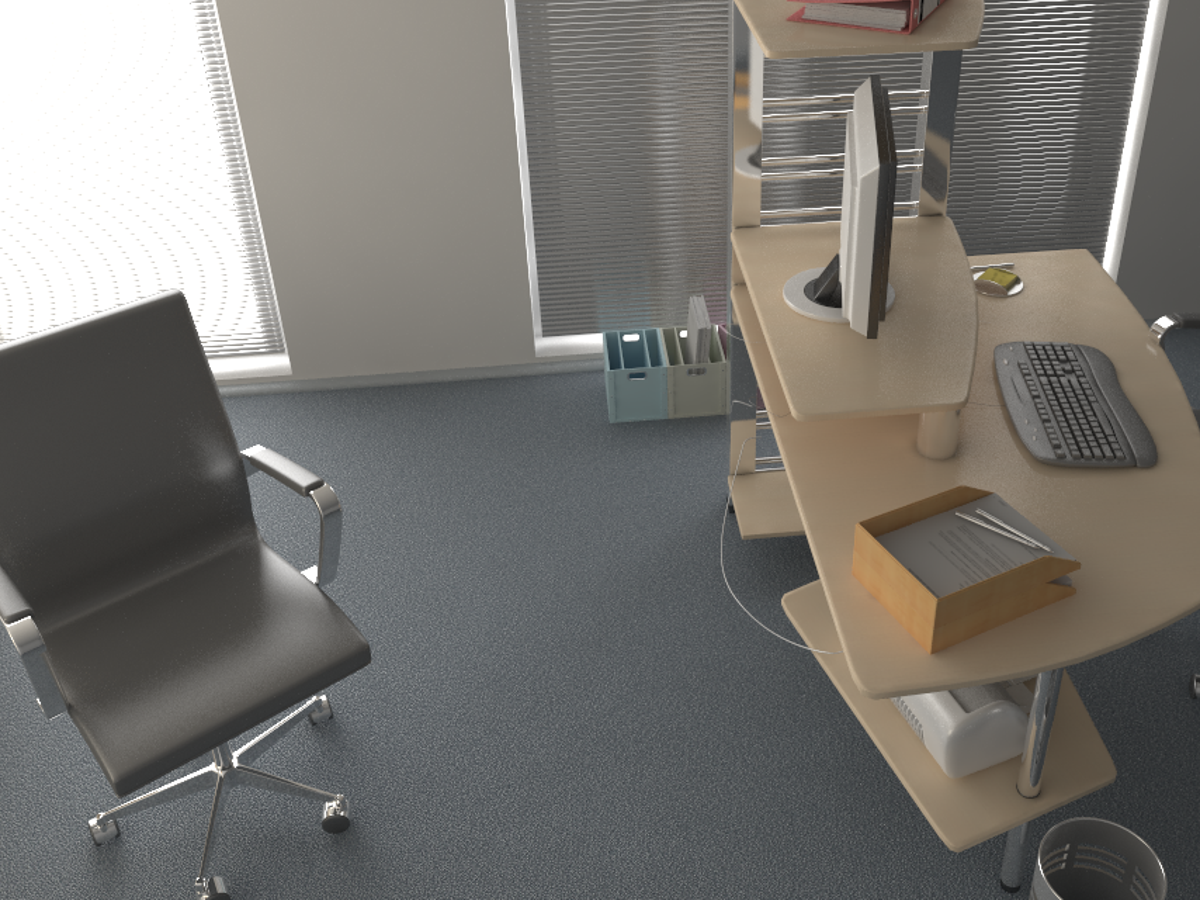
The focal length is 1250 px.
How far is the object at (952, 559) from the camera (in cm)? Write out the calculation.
Edges: (856, 528), (1073, 593)
Physical span ~ 38.8 cm
Apparent span = sqrt((1073 - 856)**2 + (593 - 528)**2) = 227 px
Depth = focal length * physical span / apparent span = 1250 * 38.8 / 227 = 213.7 cm
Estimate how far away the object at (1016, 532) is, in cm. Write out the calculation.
Edges: (975, 510), (1050, 552)
Physical span ~ 14.9 cm
Apparent span = sqrt((1050 - 975)**2 + (552 - 510)**2) = 86 px
Depth = focal length * physical span / apparent span = 1250 * 14.9 / 86 = 216.6 cm
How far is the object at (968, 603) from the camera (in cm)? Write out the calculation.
Edges: (852, 562), (1078, 567)
Physical span ~ 39.2 cm
Apparent span = sqrt((1078 - 852)**2 + (567 - 562)**2) = 226 px
Depth = focal length * physical span / apparent span = 1250 * 39.2 / 226 = 216.8 cm
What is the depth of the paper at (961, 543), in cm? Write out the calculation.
Edges: (876, 538), (1072, 560)
Physical span ~ 33.8 cm
Apparent span = sqrt((1072 - 876)**2 + (560 - 538)**2) = 197 px
Depth = focal length * physical span / apparent span = 1250 * 33.8 / 197 = 214.5 cm
